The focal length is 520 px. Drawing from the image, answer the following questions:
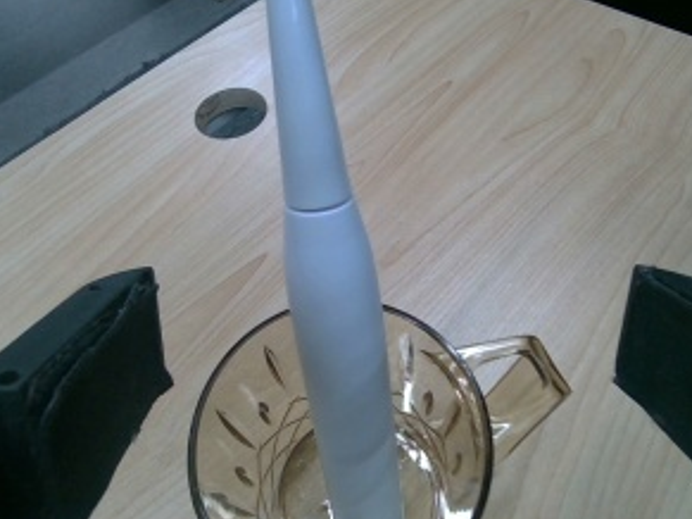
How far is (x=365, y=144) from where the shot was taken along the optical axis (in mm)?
321

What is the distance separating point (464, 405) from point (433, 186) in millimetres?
178

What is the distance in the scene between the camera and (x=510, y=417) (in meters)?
0.149

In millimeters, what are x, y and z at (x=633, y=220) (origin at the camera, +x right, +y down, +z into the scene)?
(154, -21, 279)

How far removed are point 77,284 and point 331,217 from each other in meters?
0.222

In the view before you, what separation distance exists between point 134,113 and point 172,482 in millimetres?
248

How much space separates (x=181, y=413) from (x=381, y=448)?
13.0 cm

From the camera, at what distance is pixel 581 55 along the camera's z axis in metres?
0.352

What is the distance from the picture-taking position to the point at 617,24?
0.366 metres

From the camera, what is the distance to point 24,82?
1.336 metres

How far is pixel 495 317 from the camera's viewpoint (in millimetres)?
253

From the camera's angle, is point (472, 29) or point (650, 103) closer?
point (650, 103)

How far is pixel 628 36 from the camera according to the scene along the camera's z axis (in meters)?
0.360

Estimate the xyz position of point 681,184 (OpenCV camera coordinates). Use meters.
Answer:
(0.186, -0.042, 0.289)

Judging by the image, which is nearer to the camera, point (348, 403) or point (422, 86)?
point (348, 403)

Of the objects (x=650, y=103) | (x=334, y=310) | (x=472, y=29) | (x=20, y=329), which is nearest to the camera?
(x=334, y=310)

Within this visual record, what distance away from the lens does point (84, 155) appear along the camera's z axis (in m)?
0.333

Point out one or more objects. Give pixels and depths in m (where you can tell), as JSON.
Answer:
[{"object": "amber glass mug", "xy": [436, 453]}, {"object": "white toothbrush-like stick", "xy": [329, 286], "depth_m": 0.116}]
